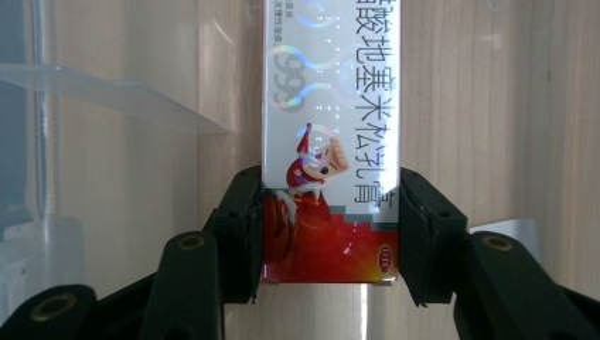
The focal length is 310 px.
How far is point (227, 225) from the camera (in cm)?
7.2
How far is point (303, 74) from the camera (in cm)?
8.9
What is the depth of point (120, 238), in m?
0.15
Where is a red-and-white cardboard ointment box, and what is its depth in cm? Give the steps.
Pixel: (331, 38)
Edges: (263, 141), (399, 141)
Apparent size = 399 - 263 = 136 px
Actual size ~ 3.9 cm
Distance = focal length * actual size / apparent size = 310 * 3.9 / 136 = 8.9 cm
